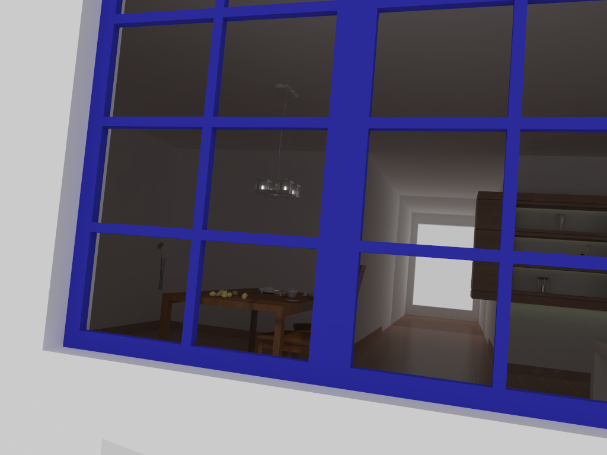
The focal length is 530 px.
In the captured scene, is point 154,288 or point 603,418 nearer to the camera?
point 603,418

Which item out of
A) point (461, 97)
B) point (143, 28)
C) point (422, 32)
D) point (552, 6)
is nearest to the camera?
point (552, 6)

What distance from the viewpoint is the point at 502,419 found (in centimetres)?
121

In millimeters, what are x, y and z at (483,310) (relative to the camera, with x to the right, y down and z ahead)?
(3536, 1620, 10298)

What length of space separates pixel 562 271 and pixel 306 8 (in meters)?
5.31

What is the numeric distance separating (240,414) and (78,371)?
51 cm

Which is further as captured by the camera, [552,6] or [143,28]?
[143,28]

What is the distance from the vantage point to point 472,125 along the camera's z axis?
1.35 metres

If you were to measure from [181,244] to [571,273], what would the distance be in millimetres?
4884

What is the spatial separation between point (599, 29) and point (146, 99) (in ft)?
12.7

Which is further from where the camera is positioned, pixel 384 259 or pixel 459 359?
pixel 384 259

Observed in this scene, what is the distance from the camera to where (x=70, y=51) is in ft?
5.33

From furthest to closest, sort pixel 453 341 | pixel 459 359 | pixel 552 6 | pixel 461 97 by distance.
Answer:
1. pixel 453 341
2. pixel 459 359
3. pixel 461 97
4. pixel 552 6

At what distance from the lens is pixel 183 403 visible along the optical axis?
4.64 ft

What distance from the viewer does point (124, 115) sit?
584 cm

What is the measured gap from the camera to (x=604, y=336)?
573 cm

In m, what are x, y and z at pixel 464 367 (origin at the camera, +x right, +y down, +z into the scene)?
(1.85, 1.60, 6.04)

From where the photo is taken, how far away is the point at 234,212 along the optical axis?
710 cm

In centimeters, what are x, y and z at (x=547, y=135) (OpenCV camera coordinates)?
(243, -91, 524)

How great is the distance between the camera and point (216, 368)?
1.49m

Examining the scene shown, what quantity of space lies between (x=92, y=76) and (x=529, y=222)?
213 inches

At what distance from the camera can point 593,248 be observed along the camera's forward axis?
18.9ft

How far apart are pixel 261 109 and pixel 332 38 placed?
1831 millimetres
